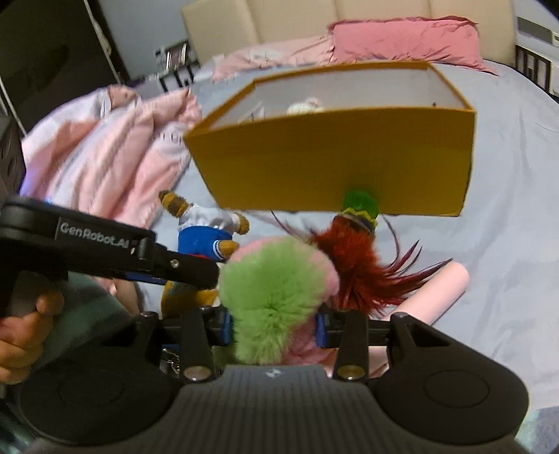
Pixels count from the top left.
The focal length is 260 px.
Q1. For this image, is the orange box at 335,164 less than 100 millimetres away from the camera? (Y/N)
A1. N

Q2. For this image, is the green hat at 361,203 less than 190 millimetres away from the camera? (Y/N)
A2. N

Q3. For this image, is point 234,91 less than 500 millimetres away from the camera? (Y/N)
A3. N

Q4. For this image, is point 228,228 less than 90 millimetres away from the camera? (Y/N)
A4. N

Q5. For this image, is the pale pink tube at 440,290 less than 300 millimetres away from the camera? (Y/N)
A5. Y

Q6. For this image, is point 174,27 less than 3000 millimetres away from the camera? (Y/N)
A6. Y

